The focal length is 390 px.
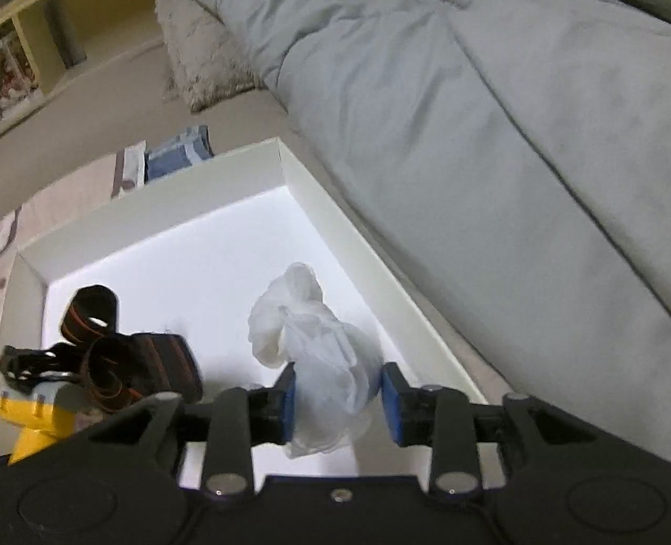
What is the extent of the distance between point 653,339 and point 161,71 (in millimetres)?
843

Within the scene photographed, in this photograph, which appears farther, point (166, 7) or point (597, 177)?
point (166, 7)

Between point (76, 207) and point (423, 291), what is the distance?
1.256 ft

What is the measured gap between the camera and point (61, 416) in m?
0.134

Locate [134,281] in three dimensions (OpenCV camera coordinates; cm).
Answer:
(-16.8, 0.8, 29.9)

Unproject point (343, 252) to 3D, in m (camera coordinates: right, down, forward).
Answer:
(0.006, -0.014, 0.271)

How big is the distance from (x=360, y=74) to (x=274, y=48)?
0.497 ft

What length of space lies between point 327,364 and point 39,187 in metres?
0.599

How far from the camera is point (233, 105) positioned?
0.531 meters

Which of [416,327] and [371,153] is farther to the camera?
[371,153]

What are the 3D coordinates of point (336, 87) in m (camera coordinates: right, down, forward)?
(0.000, -0.165, 0.324)

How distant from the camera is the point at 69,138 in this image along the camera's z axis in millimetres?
559

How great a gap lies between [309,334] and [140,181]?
34.8cm

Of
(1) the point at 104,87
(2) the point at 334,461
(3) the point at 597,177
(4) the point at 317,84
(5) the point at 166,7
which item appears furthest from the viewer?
(1) the point at 104,87

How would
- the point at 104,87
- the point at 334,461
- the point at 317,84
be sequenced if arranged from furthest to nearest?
the point at 104,87 → the point at 317,84 → the point at 334,461

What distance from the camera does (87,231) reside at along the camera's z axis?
0.969ft

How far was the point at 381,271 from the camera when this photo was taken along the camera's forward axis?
222 mm

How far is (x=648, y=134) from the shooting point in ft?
0.452

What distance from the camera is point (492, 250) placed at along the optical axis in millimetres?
203

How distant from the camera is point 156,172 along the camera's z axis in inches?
15.53

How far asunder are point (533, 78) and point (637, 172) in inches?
3.55

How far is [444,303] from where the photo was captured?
22.9 centimetres

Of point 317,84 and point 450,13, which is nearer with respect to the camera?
point 450,13
